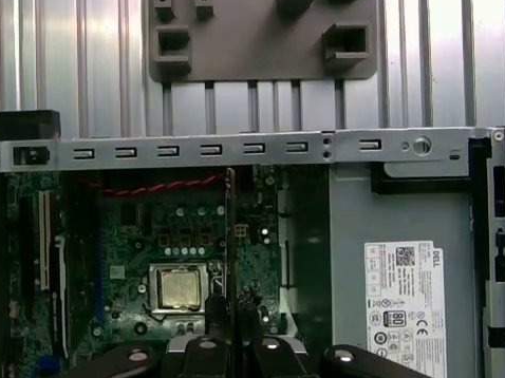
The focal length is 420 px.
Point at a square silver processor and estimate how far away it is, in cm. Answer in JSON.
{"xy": [178, 285], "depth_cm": 36.7}
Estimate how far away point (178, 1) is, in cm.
38.0
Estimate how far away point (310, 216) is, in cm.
28.2
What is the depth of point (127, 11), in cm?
38.7
